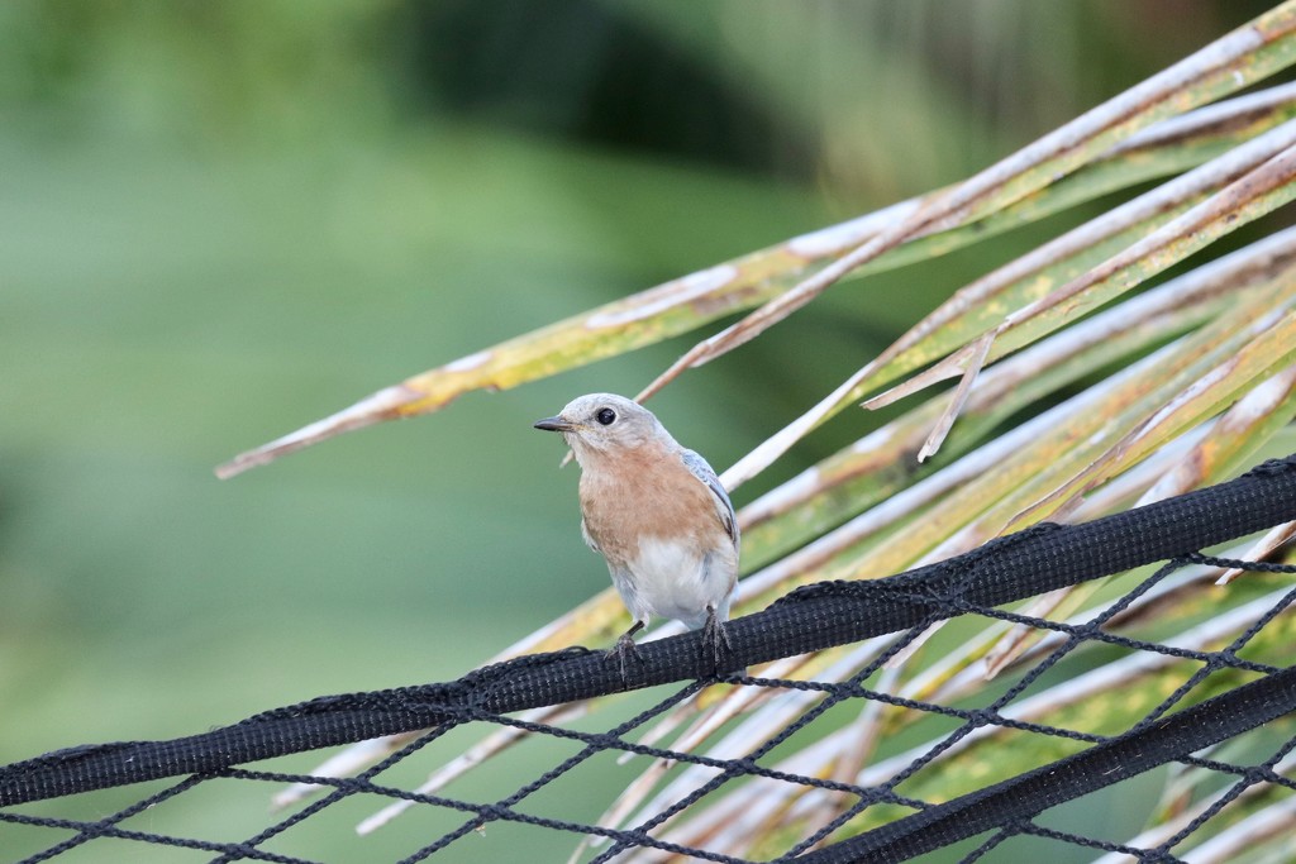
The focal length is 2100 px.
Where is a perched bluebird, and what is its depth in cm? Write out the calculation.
Location: (652, 518)
Endpoints: (592, 395), (719, 659)
Apparent size = sqrt((719 - 592)^2 + (659 - 395)^2) = 293 px
Real size: about 11.5 cm
Distance = focal length * real size / apparent size = 2100 * 11.5 / 293 = 82.4 cm
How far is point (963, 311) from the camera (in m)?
0.67
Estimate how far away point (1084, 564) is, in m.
0.65
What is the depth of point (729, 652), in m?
0.65
